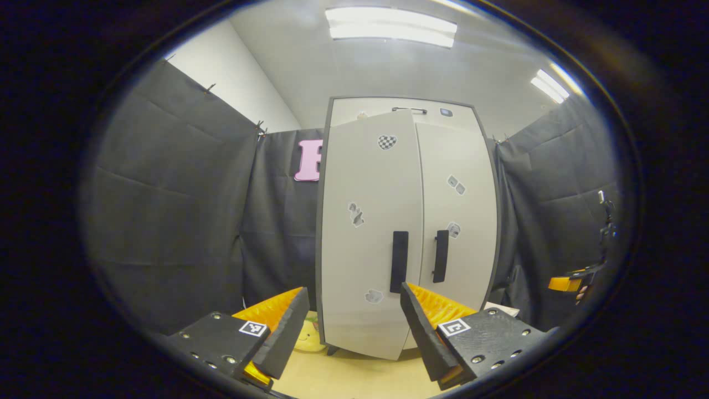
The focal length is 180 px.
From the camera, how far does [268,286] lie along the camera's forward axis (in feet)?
2.075

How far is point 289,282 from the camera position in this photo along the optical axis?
2.078 feet

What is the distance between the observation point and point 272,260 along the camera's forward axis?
650 millimetres

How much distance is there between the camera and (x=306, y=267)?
64.4cm

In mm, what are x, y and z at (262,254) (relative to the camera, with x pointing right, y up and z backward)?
(-398, -260, -655)

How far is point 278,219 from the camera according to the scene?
0.681 metres

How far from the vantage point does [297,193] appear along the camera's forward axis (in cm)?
69.5

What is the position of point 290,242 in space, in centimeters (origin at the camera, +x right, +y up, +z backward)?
(-25.9, -18.8, -66.3)

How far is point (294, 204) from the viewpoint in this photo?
688 millimetres

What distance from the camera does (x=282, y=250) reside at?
25.90 inches

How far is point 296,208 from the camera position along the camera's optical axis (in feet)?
2.248
